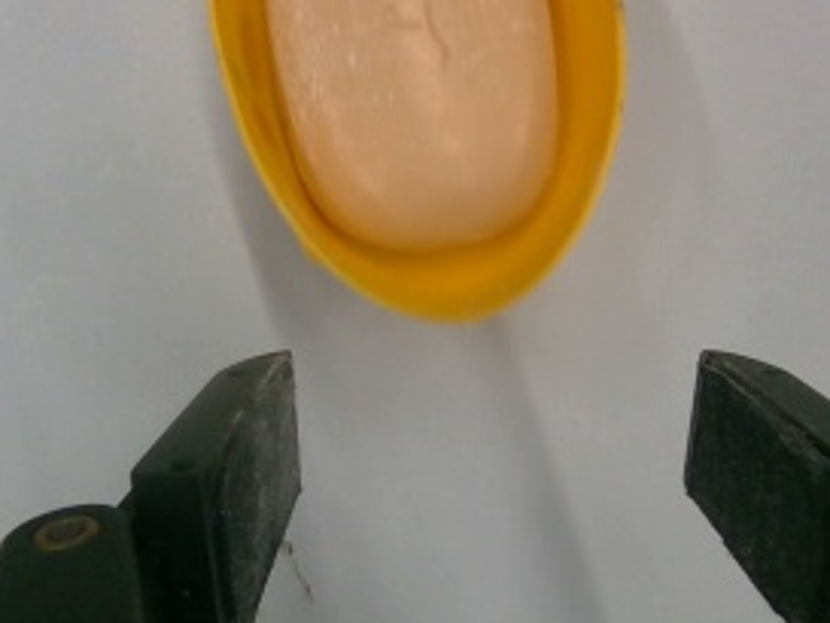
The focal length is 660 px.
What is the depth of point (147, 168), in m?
0.174
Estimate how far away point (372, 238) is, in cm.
14.3
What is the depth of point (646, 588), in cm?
16.4
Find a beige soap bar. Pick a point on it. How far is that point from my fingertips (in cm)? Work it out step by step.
Where the fingertips would meet: at (495, 402), depth ≈ 11.2 cm
Beige soap bar: at (415, 77), depth ≈ 13.6 cm
Ahead = object depth − fingertip depth = 13.6 − 11.2 = 2.4 cm
Right of the fingertips ≈ -1.5 cm
Down from the fingertips ≈ -6.6 cm
Straight-line distance = √(ahead² + right² + down²) = √(2.4² + (-1.5)² + (-6.6)²) = 7.2 cm
